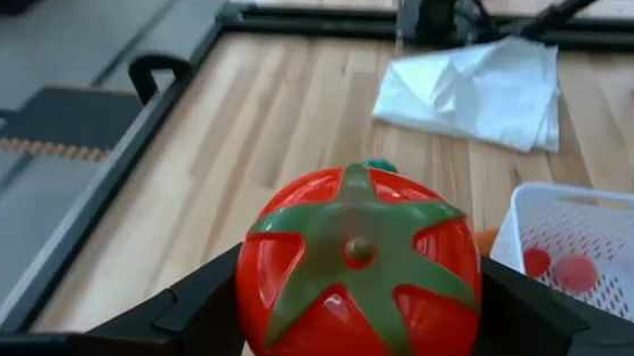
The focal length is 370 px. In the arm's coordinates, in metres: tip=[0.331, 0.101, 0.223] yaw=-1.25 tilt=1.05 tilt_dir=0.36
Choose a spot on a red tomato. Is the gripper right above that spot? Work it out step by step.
Red tomato: at (359, 288)
Spot straight below the gripper: (355, 261)
Gap right in the picture ≈ -0.001 m
Gap up in the picture ≈ -0.023 m
Picture right, in the arm's axes = (cos(yaw), sin(yaw)) = (cos(-1.25), sin(-1.25)) = (0.315, -0.949)
Picture up, in the arm's axes = (-sin(yaw), cos(yaw)) = (0.949, 0.315)
Move = gap right * picture right + gap up * picture up = -0.001 * (0.315, -0.949) + (-0.023) * (0.949, 0.315) = (-0.022, -0.006) m
New position = tip + move = (0.331, 0.101) + (-0.022, -0.006) = (0.309, 0.095) m
Distance to move = sqrt((-0.022)^2 + (-0.006)^2) = 0.023 m
Lined up (within 0.02 m)? 0.023 >= 0.02, so no
